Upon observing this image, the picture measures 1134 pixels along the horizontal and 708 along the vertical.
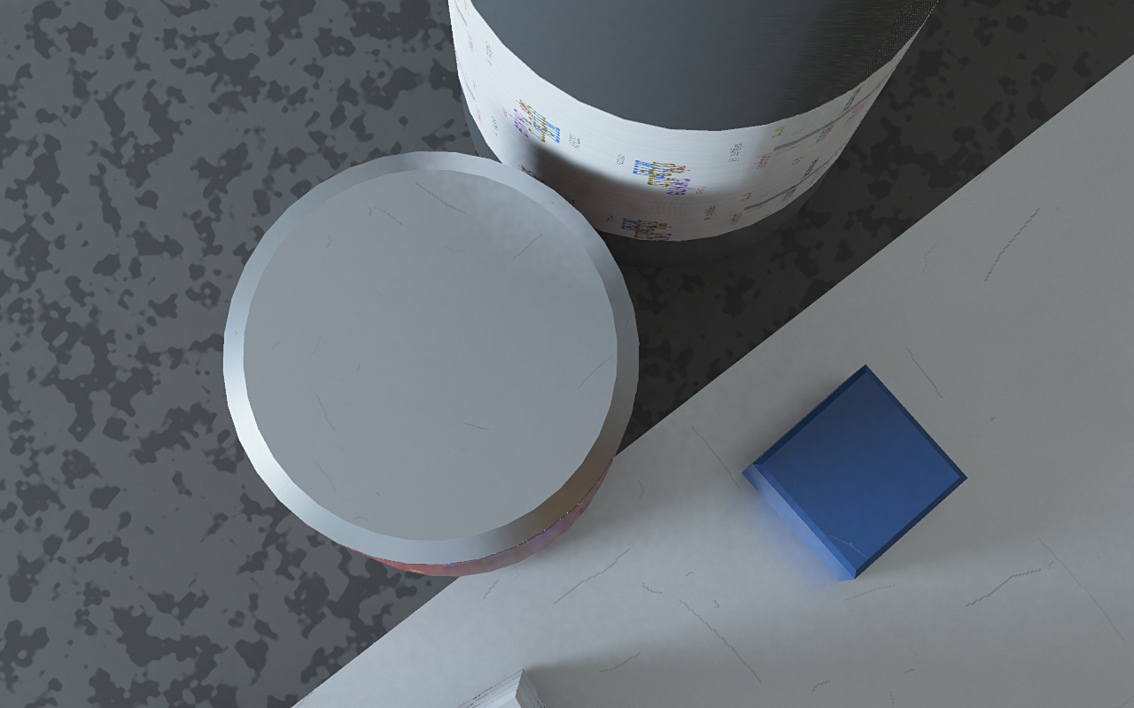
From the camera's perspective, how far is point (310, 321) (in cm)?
44.6

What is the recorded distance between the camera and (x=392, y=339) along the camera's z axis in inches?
17.54

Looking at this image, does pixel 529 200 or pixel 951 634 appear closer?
pixel 529 200

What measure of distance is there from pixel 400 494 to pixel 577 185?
74 mm

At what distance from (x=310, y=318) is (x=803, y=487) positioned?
126mm

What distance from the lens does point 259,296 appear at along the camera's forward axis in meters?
0.45

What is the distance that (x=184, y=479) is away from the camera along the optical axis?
553mm

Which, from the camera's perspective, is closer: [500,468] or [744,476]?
[500,468]

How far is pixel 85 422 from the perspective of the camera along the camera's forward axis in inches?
21.80

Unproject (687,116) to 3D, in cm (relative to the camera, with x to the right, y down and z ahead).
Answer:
(1.9, -3.7, 39.4)

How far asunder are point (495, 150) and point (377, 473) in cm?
9.8

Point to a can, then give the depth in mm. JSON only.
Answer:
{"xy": [432, 362], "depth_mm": 445}

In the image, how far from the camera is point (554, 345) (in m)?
0.45

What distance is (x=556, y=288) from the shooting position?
17.59 inches

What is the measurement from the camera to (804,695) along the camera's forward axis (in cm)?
54.9

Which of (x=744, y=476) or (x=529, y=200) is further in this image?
(x=744, y=476)

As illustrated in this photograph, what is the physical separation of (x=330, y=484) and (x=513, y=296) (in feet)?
0.15

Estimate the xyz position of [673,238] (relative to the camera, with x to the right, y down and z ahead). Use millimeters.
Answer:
(22, -24, 516)
